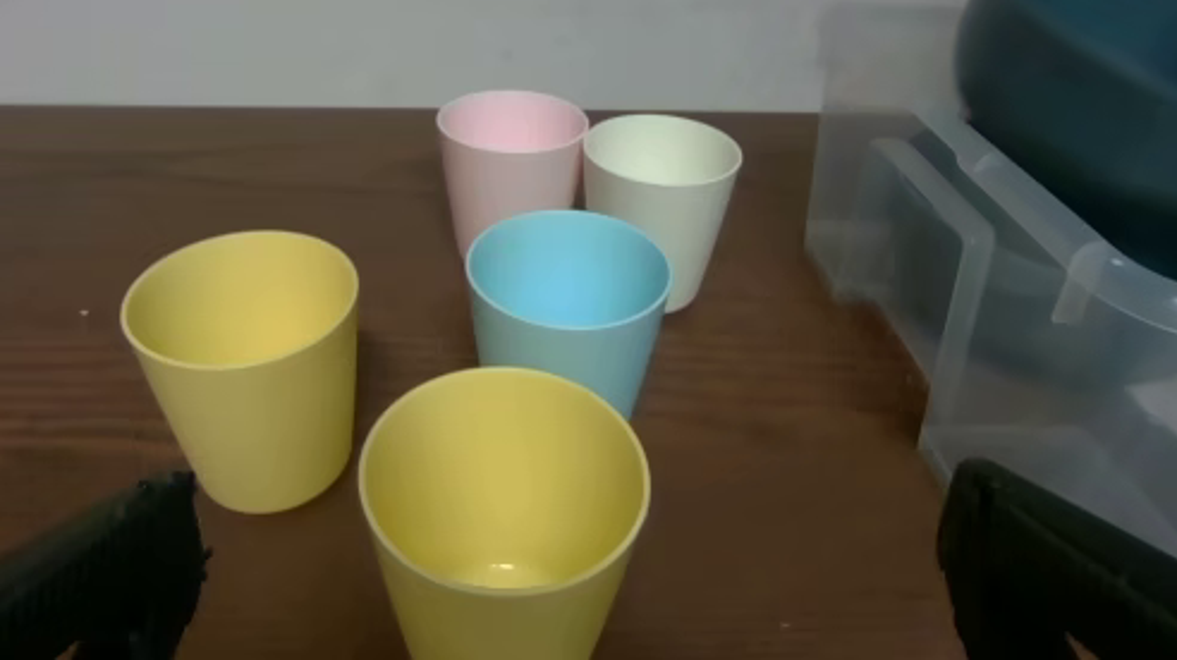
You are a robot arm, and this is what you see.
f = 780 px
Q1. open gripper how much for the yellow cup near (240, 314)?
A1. Around 66 millimeters

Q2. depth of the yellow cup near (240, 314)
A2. Around 293 millimeters

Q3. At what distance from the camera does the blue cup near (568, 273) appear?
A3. Around 322 millimeters

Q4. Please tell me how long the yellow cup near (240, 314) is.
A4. Around 100 millimeters

